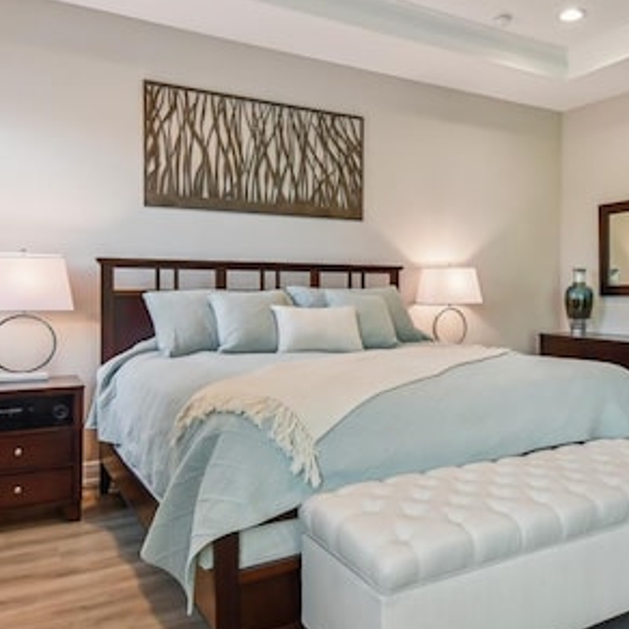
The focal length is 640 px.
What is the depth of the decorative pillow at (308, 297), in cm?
384.2
